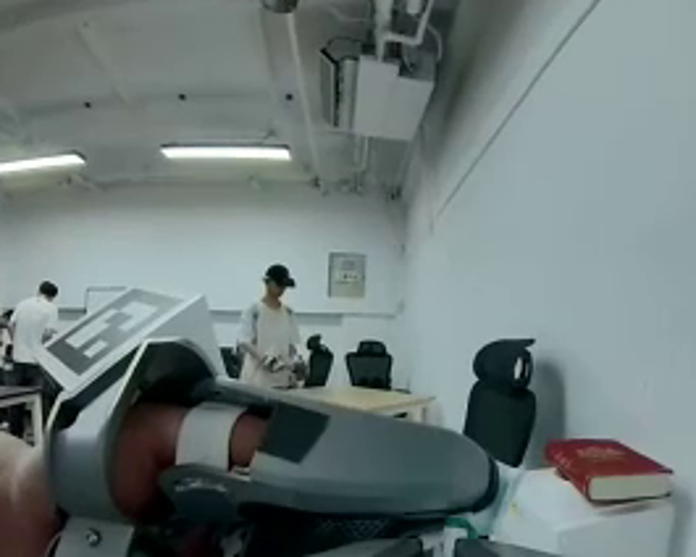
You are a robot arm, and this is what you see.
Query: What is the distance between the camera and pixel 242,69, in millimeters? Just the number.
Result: 3645
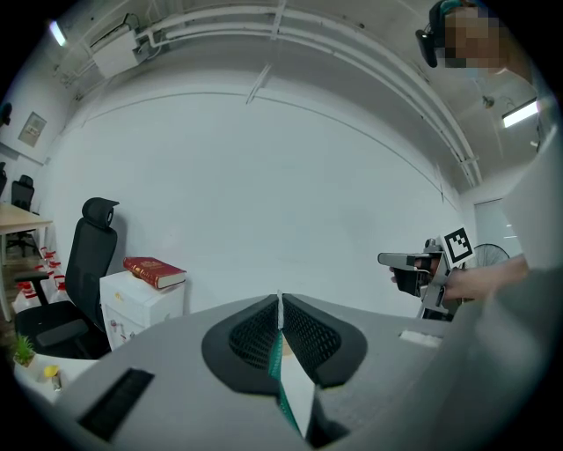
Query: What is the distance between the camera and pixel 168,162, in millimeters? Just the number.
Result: 637
